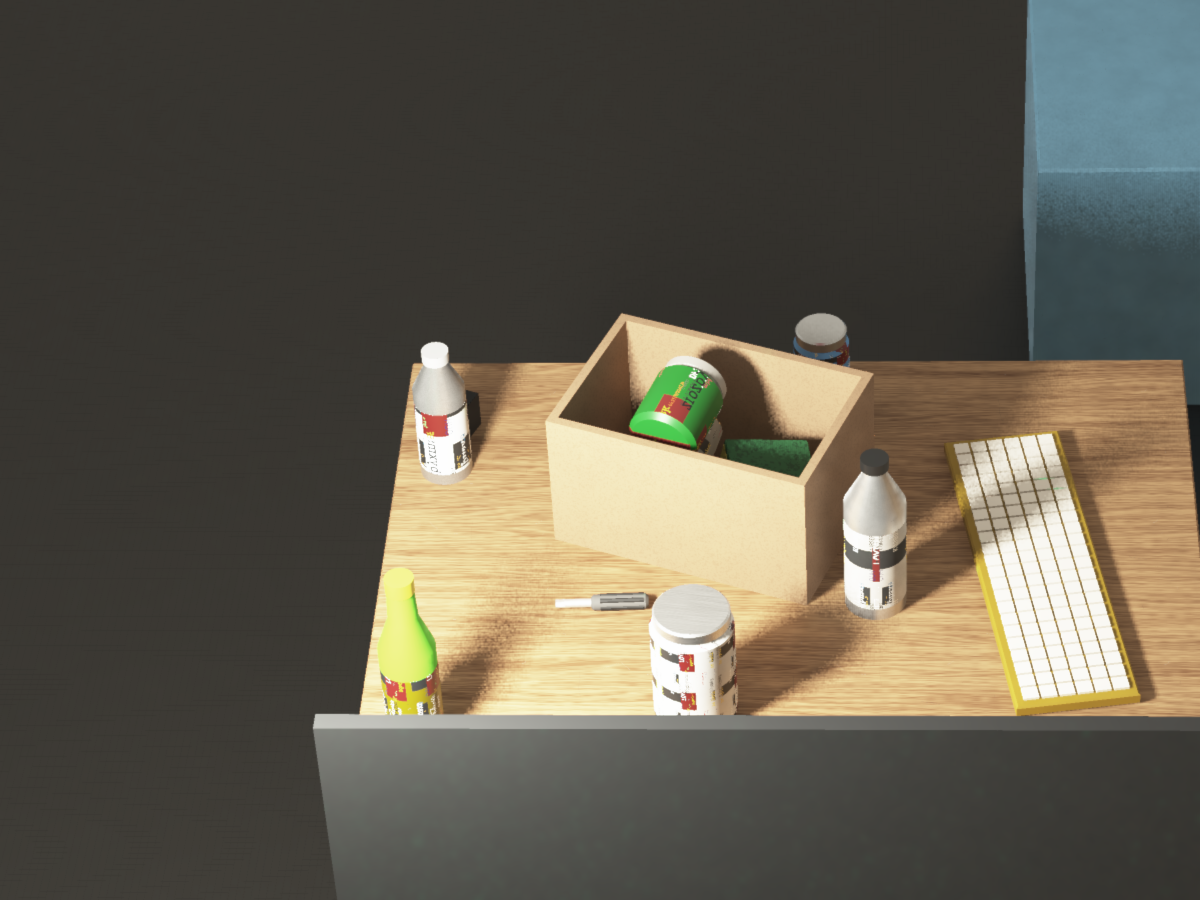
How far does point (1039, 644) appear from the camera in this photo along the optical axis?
399.5 cm

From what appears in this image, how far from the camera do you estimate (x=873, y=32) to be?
6.209 metres

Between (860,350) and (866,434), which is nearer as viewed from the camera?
(866,434)

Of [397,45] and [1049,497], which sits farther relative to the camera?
[397,45]

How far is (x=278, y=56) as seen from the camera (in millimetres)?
6248

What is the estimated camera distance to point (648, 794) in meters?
3.775

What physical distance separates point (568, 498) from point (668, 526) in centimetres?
11.9

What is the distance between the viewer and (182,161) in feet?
19.796

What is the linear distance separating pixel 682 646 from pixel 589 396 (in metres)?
0.405

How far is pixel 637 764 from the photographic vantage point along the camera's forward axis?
147.59 inches

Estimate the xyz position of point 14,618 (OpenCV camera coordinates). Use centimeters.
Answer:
(-80.6, 23.2, 522.5)

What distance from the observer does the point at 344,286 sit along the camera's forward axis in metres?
5.761

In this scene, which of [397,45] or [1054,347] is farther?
[397,45]

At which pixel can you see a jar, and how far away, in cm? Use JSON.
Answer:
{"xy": [693, 652], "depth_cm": 385.8}

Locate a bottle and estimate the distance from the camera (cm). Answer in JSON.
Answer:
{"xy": [441, 418], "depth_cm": 420.8}

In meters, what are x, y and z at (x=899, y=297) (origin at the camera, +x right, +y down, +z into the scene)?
(0.447, -0.228, 5.668)

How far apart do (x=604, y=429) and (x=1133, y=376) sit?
0.675 metres

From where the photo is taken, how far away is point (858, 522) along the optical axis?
3981mm

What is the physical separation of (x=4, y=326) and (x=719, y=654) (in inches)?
84.89
